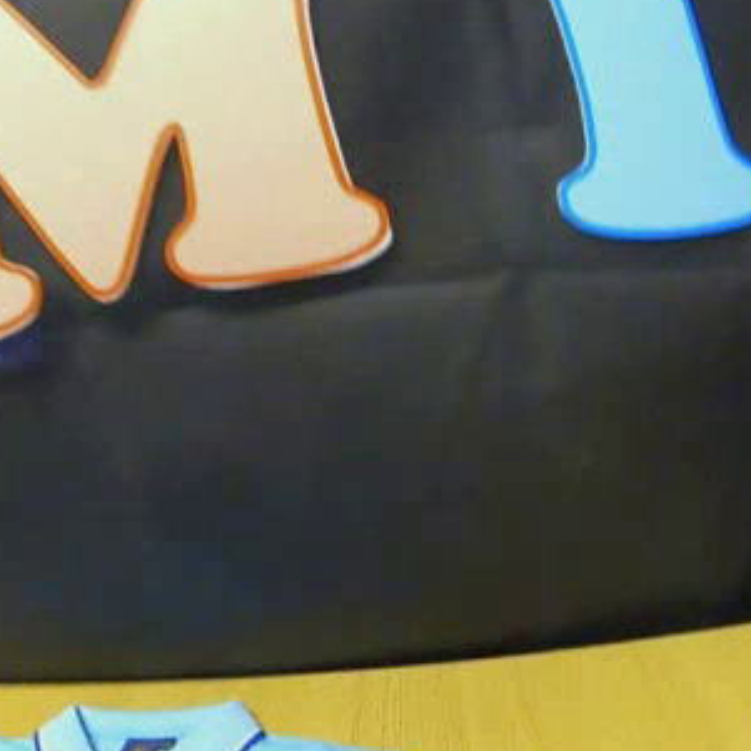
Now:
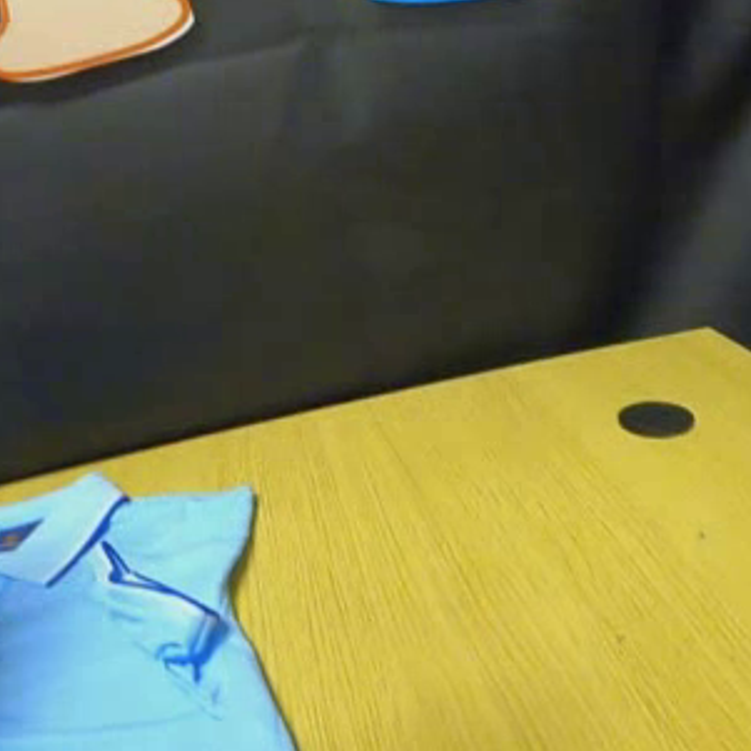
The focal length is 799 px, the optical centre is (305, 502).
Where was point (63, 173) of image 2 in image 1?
[243, 390]
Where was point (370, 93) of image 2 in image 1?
[570, 339]
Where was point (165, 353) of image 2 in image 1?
[323, 585]
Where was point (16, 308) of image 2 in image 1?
[176, 520]
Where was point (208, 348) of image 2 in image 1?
[367, 586]
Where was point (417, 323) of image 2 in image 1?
[583, 581]
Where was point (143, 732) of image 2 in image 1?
out of view
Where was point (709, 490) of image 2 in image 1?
out of view
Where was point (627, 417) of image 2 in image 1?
out of view
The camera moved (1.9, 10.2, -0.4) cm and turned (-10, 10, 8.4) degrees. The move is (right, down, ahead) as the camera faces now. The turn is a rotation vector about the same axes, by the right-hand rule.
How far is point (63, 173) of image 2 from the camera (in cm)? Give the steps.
Same point in image 1: (243, 390)
Lens distortion: too large to triangulate
Estimated depth ~ 51.2 cm
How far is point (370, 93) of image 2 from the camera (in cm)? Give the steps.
Same point in image 1: (570, 339)
Lens distortion: too large to triangulate
Estimated depth ~ 52.2 cm
